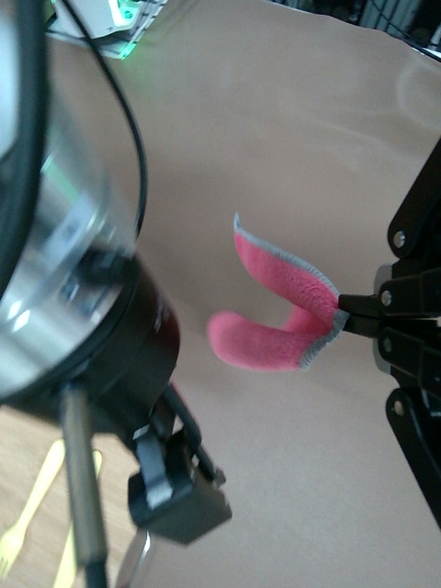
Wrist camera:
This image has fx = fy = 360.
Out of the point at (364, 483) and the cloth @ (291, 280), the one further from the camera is the point at (364, 483).
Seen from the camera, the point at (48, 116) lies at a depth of 105mm.
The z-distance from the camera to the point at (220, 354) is 231mm.
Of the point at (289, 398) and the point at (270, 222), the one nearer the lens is the point at (289, 398).
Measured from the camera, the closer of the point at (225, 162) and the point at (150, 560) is the point at (150, 560).
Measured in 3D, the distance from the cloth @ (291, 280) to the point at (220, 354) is 75mm.
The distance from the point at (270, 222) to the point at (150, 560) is 499mm.
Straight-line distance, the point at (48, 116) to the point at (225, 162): 546mm.
